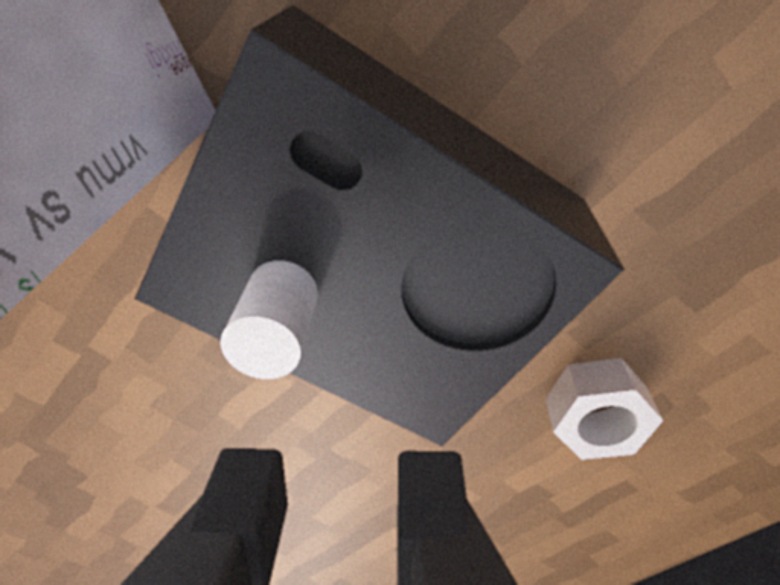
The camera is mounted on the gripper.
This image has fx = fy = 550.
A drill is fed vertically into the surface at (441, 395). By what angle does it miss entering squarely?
0°

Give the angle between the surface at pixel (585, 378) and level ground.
90°

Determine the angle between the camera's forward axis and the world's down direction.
34°

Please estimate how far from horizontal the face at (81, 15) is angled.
90°

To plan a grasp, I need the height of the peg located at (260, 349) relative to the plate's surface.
1 inch

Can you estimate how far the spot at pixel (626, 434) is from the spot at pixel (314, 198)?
6 inches

